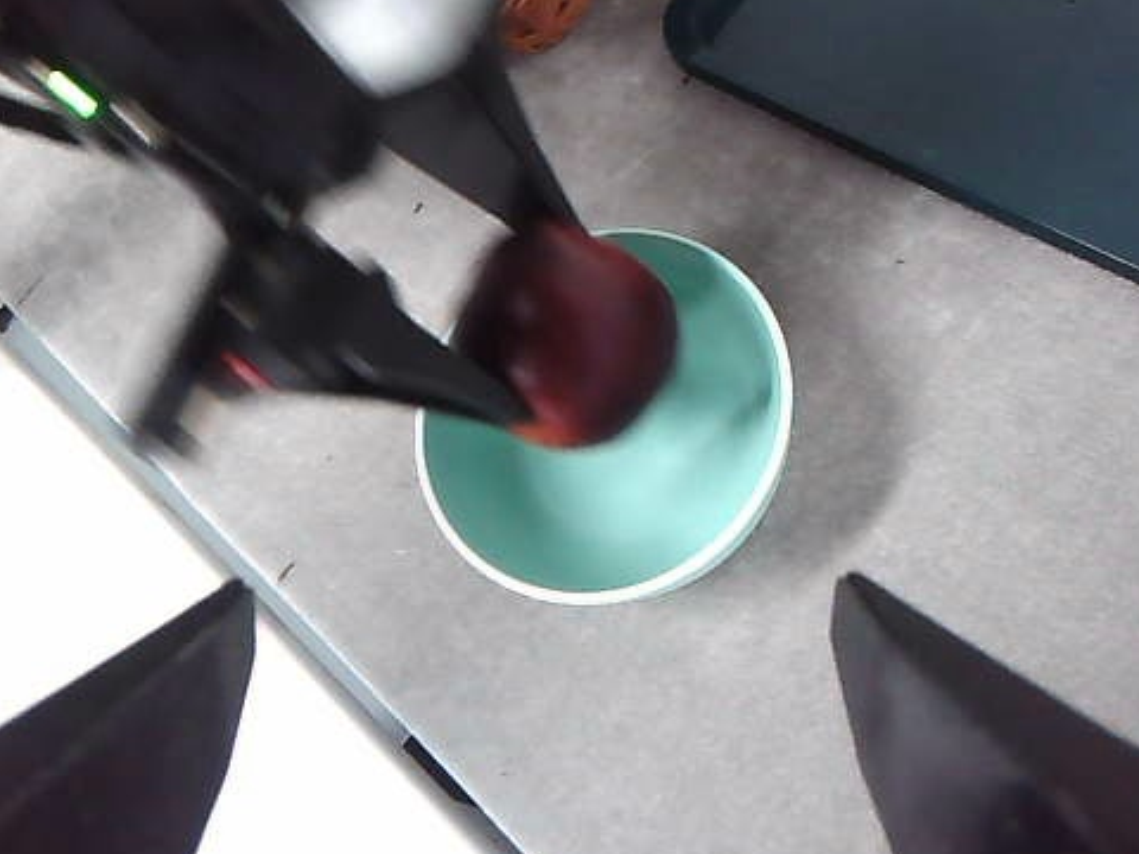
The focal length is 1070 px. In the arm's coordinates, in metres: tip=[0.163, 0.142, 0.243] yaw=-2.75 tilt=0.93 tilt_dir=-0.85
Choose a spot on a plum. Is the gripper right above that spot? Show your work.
Plum: at (582, 333)
Going straight down, the gripper lands at: (855, 804)
Gap right in the image ~ -0.033 m
Gap up in the image ~ 0.095 m
Image right, in the arm's axes = (cos(yaw), sin(yaw)) = (cos(-2.75), sin(-2.75)) = (-0.924, -0.382)
Image up, in the arm's axes = (-sin(yaw), cos(yaw)) = (0.382, -0.924)
Move = gap right * image right + gap up * image up = -0.033 * (-0.924, -0.382) + 0.095 * (0.382, -0.924) = (0.067, -0.075) m
New position = tip + move = (0.163, 0.142) + (0.067, -0.075) = (0.230, 0.067) m
Distance to move = sqrt(0.067**2 + (-0.075)**2) = 0.101 m
Lined up (within 0.02 m)? 0.101 >= 0.02, so no
